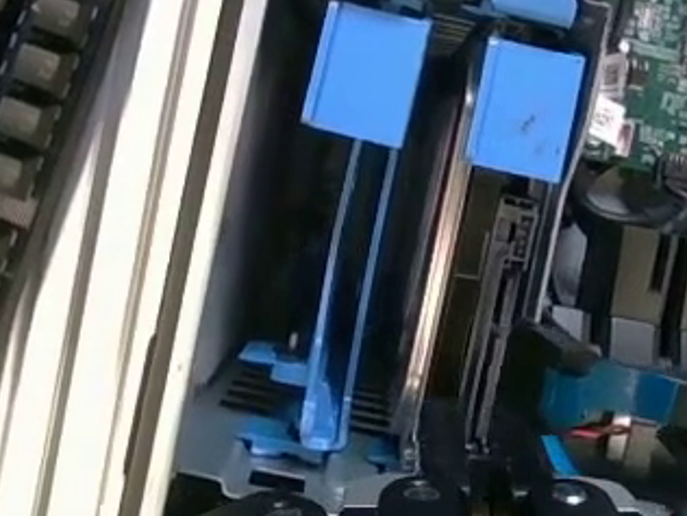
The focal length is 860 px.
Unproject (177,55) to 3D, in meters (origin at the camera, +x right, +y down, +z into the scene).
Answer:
(-0.064, -0.078, 0.328)

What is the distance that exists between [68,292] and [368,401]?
16.1 cm

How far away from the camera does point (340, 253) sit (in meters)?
0.204

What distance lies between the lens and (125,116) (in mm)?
331

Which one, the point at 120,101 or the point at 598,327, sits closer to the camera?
the point at 598,327

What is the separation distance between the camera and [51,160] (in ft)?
1.041

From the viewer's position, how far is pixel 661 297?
0.238 meters

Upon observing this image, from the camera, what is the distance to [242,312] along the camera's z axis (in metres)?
0.246

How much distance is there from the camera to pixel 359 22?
0.171m

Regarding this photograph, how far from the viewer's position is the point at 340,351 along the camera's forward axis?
21.4cm

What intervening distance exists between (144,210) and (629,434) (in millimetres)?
197

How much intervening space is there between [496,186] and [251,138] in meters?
0.053

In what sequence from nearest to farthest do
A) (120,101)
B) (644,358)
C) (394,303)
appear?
(394,303) → (644,358) → (120,101)

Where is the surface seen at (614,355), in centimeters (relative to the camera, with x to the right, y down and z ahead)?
(7.6, 2.7, 23.8)

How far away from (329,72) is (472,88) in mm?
32

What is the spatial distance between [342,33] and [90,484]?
0.769 feet

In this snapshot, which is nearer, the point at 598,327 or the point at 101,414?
the point at 598,327

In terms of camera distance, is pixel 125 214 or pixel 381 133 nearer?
pixel 381 133

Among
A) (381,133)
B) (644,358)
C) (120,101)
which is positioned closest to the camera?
(381,133)

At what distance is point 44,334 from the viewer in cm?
33.8

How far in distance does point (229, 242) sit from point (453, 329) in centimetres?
6.1

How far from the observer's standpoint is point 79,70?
1.021 ft

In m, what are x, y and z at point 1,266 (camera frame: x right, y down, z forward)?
(-0.121, 0.002, 0.315)
